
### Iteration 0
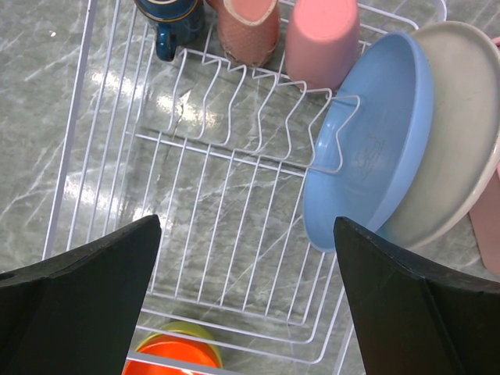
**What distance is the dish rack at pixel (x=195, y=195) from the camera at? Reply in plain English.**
Approximately 0.399 meters.

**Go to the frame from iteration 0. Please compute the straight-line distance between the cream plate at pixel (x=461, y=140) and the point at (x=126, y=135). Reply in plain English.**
~0.356 meters

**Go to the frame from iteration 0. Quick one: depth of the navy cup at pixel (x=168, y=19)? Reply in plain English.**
Looks like 0.290 meters.


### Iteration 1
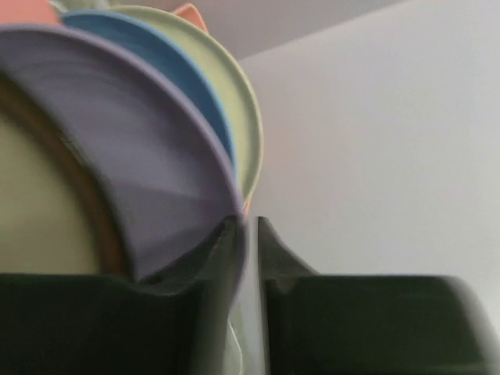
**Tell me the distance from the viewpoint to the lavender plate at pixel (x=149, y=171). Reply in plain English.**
It's roughly 0.175 meters from the lens.

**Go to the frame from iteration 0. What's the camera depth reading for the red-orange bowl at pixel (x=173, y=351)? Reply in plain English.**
0.343 meters.


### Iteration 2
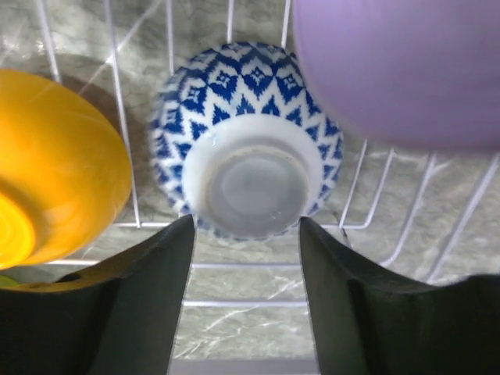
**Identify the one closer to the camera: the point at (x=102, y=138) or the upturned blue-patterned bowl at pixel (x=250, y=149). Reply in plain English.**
That's the upturned blue-patterned bowl at pixel (x=250, y=149).

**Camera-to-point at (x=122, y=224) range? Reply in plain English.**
0.240 meters from the camera.

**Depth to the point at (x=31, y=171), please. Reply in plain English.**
Somewhere near 0.134 meters.

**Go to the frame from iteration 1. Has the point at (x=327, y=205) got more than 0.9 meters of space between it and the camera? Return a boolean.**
false

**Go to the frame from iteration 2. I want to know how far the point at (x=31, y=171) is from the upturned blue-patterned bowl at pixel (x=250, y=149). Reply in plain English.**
0.097 meters or so.


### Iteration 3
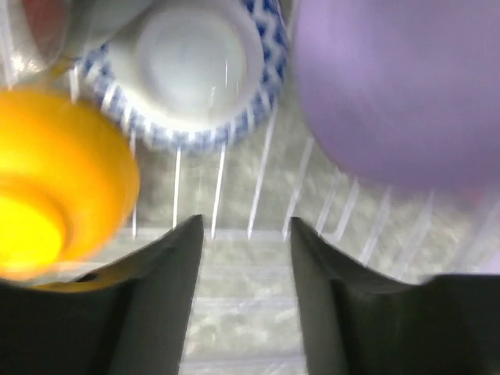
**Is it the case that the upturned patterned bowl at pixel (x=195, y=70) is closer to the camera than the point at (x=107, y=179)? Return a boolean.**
true

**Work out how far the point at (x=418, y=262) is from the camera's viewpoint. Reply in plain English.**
The point at (x=418, y=262) sits about 0.332 meters away.

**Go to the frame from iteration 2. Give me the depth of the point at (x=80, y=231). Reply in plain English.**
I'd estimate 0.160 meters.

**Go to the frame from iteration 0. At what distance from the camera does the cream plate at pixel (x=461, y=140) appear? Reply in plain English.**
Roughly 0.214 meters.

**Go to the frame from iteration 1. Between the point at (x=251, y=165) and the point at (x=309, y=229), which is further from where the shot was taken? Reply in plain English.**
The point at (x=309, y=229) is further.

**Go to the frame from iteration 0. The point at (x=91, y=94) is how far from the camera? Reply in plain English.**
About 0.381 meters from the camera.

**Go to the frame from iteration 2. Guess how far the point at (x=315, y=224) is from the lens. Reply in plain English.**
I'd say 0.128 meters.

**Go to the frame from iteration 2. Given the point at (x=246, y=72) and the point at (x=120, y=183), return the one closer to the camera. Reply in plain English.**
Going with the point at (x=246, y=72).

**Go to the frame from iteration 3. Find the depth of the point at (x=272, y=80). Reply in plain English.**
It's 0.149 meters away.

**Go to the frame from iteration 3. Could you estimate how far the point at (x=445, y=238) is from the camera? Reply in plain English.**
Its depth is about 0.321 meters.

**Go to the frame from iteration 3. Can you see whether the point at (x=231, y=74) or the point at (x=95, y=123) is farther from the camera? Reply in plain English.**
The point at (x=95, y=123) is the farther one.

